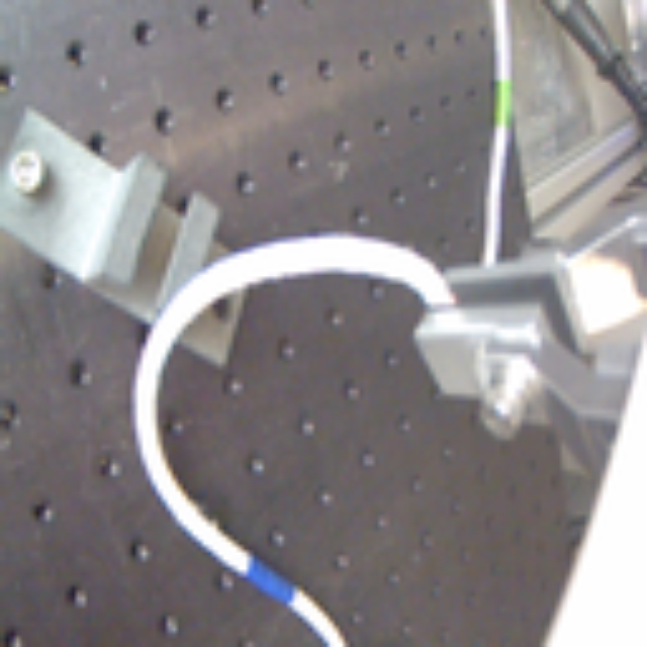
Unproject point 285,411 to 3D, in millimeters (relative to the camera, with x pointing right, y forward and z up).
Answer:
(-16, 194, -23)

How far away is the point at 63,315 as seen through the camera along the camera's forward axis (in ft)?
0.476

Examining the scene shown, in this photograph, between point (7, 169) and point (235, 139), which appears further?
point (235, 139)

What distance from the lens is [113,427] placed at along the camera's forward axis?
155mm

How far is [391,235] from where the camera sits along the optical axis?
0.745 feet

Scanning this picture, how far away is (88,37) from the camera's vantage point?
0.146 m

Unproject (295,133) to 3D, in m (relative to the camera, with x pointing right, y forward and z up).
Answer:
(-0.012, 0.196, 0.055)

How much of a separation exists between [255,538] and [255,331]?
57mm

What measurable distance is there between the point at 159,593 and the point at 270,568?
0.145 feet

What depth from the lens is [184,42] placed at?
167 millimetres

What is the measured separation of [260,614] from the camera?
0.615 ft

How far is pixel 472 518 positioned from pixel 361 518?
0.078 metres

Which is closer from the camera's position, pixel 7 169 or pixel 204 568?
pixel 7 169

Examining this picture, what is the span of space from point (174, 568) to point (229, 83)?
0.128 metres

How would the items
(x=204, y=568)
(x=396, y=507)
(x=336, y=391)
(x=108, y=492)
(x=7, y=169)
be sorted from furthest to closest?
(x=396, y=507)
(x=336, y=391)
(x=204, y=568)
(x=108, y=492)
(x=7, y=169)

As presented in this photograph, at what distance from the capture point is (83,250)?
0.480 ft

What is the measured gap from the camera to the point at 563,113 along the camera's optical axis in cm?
59.3

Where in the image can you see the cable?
[189, 315]
